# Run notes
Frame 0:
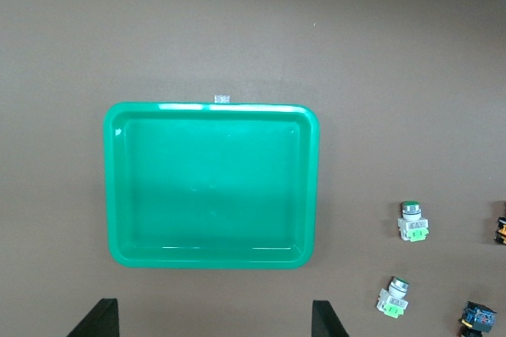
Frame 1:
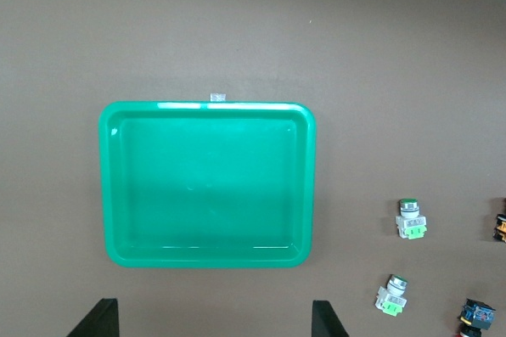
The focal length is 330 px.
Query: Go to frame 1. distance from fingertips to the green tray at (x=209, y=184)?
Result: Approx. 38.4 cm.
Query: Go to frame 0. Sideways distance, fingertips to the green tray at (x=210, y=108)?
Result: Left: 3.0 cm.
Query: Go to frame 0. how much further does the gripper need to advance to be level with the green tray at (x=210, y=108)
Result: Approx. 34.7 cm.
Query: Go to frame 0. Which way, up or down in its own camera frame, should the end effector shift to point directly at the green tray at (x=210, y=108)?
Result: Up.
